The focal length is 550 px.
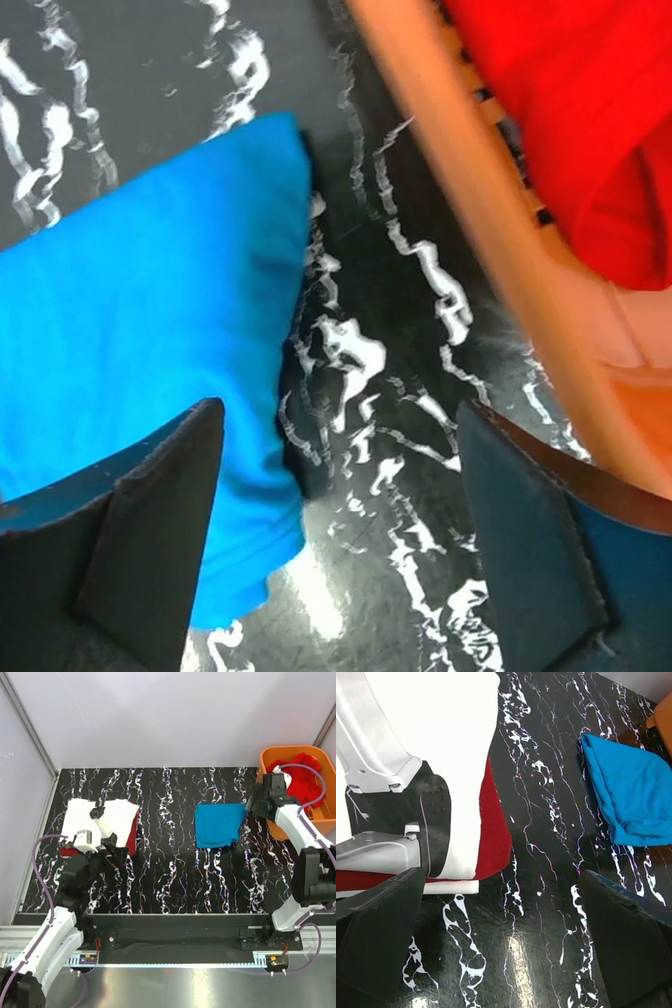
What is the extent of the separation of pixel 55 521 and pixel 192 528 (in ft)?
0.172

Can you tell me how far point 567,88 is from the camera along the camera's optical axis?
0.191 meters

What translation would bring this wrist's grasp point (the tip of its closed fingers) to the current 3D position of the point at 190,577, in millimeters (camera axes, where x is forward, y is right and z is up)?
(-32, -32, -31)

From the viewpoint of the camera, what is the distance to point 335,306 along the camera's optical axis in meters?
0.273

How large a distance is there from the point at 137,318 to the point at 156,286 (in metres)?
0.018

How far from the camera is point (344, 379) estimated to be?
0.277 meters

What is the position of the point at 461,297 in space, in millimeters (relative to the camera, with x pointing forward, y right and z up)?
(263, 60, 18)

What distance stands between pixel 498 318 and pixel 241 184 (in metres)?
0.136

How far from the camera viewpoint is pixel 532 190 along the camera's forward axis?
0.217m

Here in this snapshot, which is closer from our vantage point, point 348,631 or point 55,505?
point 55,505

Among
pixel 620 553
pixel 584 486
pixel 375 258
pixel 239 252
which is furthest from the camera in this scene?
pixel 375 258

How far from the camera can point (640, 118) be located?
0.185 meters

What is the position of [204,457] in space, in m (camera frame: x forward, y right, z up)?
(0.129, -0.031, -0.029)

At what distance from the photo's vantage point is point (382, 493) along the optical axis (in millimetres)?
280

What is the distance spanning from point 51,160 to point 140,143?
0.169 ft

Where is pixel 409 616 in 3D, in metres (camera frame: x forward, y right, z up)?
(0.285, 0.039, -0.148)

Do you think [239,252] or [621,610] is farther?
[239,252]

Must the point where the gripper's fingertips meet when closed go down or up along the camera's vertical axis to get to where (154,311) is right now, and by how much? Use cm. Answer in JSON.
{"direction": "up", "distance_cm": 3.2}

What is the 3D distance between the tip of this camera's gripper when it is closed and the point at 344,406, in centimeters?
13.0

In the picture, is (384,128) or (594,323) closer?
(594,323)

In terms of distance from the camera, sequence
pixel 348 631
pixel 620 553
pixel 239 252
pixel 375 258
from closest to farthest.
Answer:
pixel 620 553 < pixel 239 252 < pixel 375 258 < pixel 348 631

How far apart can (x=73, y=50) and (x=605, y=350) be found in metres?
0.295

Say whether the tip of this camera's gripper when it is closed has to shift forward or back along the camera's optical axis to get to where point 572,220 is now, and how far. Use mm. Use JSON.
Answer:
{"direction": "forward", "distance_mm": 55}

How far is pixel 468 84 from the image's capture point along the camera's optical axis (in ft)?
0.744

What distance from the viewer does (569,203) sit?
0.202m

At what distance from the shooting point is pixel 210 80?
0.891ft

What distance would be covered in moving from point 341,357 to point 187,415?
150 millimetres
